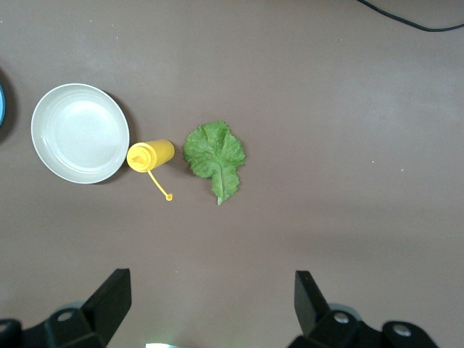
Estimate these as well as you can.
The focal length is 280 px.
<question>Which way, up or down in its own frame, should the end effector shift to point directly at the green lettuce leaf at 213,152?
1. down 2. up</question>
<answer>2.</answer>
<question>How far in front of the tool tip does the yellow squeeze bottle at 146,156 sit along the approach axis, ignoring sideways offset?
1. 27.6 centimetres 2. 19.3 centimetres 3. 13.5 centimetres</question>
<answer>1.</answer>
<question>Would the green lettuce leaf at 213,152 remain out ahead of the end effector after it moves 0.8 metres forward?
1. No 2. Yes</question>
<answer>1.</answer>
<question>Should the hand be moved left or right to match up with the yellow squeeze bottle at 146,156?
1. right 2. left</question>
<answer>2.</answer>
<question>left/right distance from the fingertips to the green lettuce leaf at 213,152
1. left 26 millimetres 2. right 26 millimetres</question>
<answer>1.</answer>
